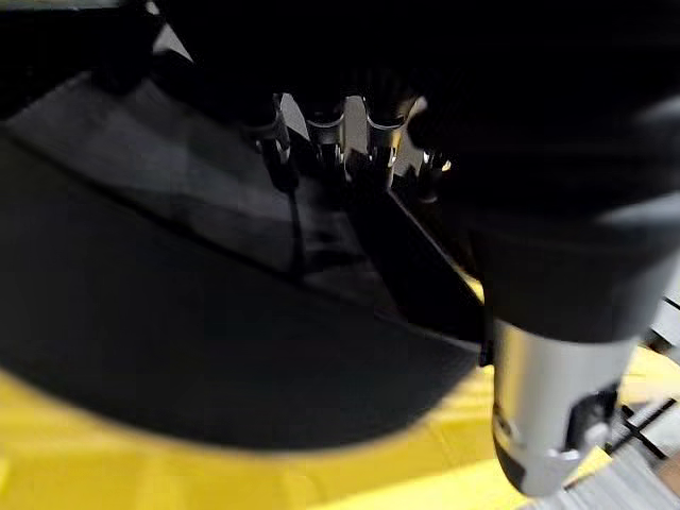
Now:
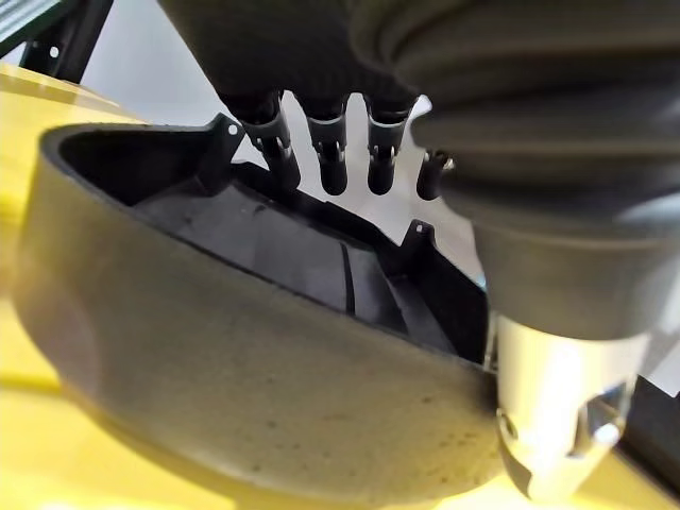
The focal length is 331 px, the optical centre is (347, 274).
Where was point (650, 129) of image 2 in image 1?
on the gripper
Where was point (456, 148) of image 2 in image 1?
on the gripper
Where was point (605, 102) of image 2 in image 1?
on the gripper
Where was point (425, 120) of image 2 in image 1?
on the gripper
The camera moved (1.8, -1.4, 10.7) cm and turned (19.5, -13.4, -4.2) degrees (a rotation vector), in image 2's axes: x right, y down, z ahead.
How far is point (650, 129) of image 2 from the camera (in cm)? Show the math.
Match in image 1: it moves with the camera, so can't triangulate
Depth by eye ≈ 4.8 cm
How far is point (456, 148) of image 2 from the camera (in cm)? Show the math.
Match in image 1: it moves with the camera, so can't triangulate
Depth by eye ≈ 5.9 cm
